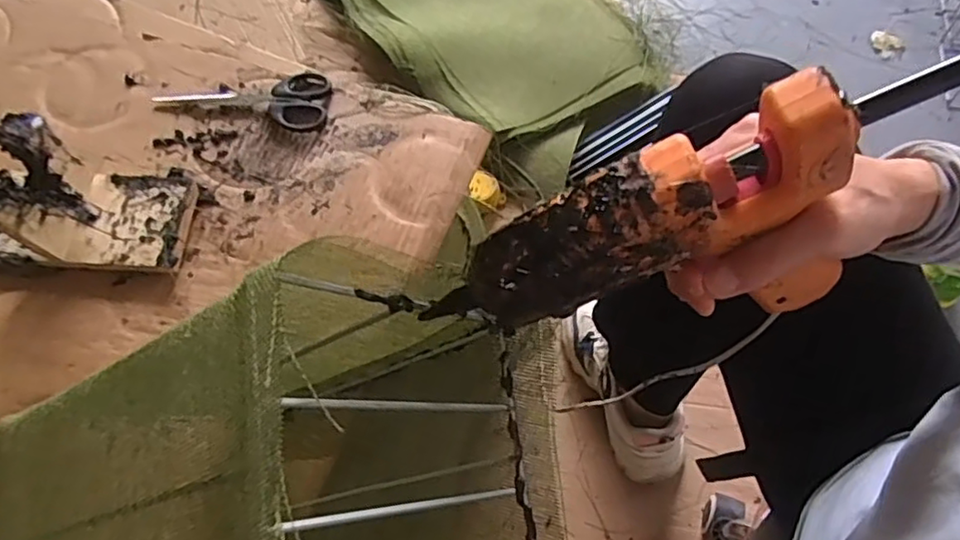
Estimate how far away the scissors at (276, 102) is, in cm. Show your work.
Opposite edges: (154, 109), (329, 80)
Actual size across the view: about 16.1 cm
Apparent size = sqrt((329 - 154)^2 + (109 - 80)^2) = 177 px
Focal length: about 630 px
Depth = focal length * actual size / apparent size = 630 * 16.1 / 177 = 57.3 cm
